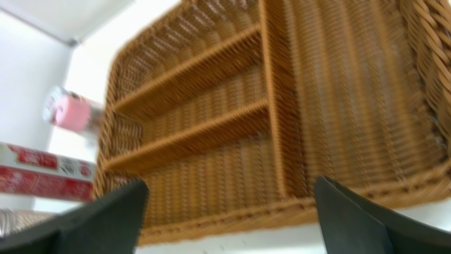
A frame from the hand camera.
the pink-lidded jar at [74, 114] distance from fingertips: 343 millimetres
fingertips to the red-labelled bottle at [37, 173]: 345 millimetres
